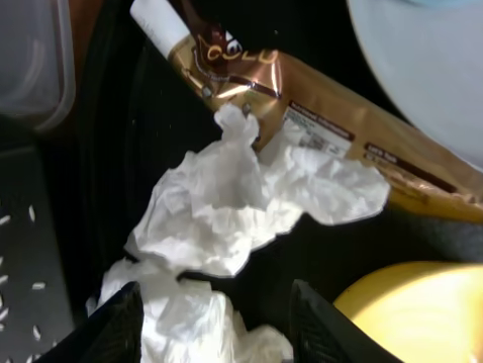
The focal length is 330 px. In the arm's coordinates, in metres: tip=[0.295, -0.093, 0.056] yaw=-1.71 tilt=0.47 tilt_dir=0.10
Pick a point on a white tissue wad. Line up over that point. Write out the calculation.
White tissue wad: at (232, 199)
Going straight down, the gripper lands at: (225, 269)
Error right in the picture: about 0.003 m
Error up in the picture: about 0.027 m
Picture right, in the arm's axes = (cos(yaw), sin(yaw)) = (cos(-1.71), sin(-1.71)) = (-0.139, -0.990)
Picture up, in the arm's axes = (-sin(yaw), cos(yaw)) = (0.990, -0.139)
Move = error right * picture right + error up * picture up = 0.003 * (-0.139, -0.990) + 0.027 * (0.990, -0.139) = (0.026, -0.007) m
New position = tip + move = (0.295, -0.093) + (0.026, -0.007) = (0.321, -0.100) m
Length of the move = sqrt(0.026^2 + (-0.007)^2) = 0.027 m
Already lined up (within 0.02 m)? 0.027 >= 0.02, so no
